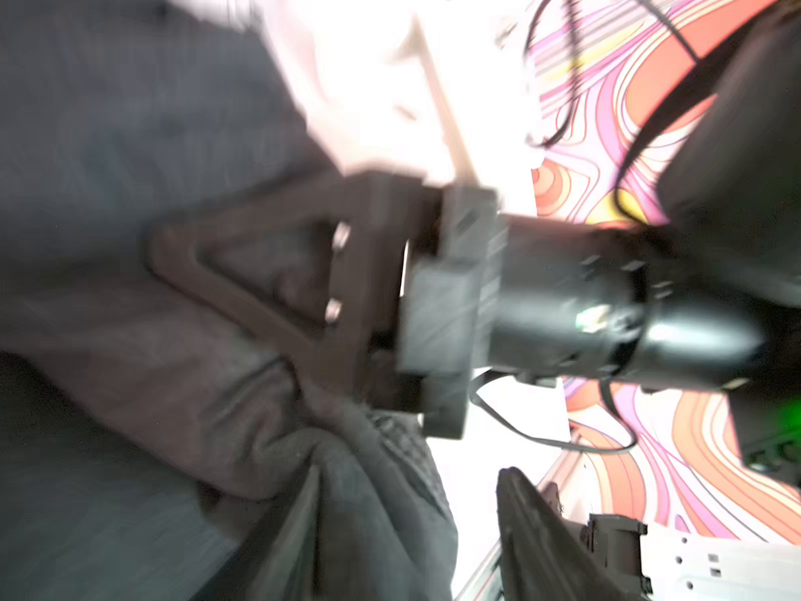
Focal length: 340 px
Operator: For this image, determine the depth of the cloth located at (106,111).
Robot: It's 0.092 meters away.
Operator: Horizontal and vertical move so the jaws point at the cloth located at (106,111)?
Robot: The move is 0.083 meters to the left and 0.089 meters up.
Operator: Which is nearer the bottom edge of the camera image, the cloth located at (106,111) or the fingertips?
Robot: The fingertips are closer to the bottom edge than the cloth located at (106,111).
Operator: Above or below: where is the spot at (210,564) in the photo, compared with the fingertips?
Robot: The spot at (210,564) appears below the fingertips in the photo.
